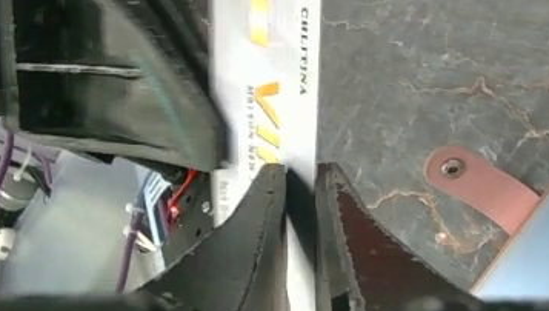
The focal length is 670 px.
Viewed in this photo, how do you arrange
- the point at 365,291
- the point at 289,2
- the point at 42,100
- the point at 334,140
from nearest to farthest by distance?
the point at 365,291 → the point at 289,2 → the point at 42,100 → the point at 334,140

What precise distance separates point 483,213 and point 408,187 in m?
0.059

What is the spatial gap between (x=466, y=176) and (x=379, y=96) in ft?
0.402

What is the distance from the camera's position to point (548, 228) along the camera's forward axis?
25.4cm

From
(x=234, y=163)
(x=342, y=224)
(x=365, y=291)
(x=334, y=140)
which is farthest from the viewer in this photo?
(x=334, y=140)

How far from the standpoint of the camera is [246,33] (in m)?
0.154

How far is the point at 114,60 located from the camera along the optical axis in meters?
0.196

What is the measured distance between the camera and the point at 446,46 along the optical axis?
36.8cm

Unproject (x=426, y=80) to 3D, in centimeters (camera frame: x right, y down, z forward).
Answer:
(8.7, -4.3, 37.2)

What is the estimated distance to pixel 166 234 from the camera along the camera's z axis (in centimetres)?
54.5

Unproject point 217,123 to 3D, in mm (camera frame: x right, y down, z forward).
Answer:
(-14, -8, 173)

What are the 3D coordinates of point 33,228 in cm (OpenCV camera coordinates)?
(-29.3, 8.7, 83.4)

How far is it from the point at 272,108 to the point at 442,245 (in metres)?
0.197

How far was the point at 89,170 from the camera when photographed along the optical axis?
2.482ft

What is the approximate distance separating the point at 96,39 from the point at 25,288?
0.633 meters

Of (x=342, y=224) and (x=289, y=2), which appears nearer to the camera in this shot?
(x=342, y=224)

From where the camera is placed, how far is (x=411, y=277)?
0.083 meters

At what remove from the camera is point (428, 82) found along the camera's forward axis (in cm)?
37.0

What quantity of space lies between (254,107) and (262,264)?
7.2 centimetres

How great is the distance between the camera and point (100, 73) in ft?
0.649

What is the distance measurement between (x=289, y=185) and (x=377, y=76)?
28.7 centimetres

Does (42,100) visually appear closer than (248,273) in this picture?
No
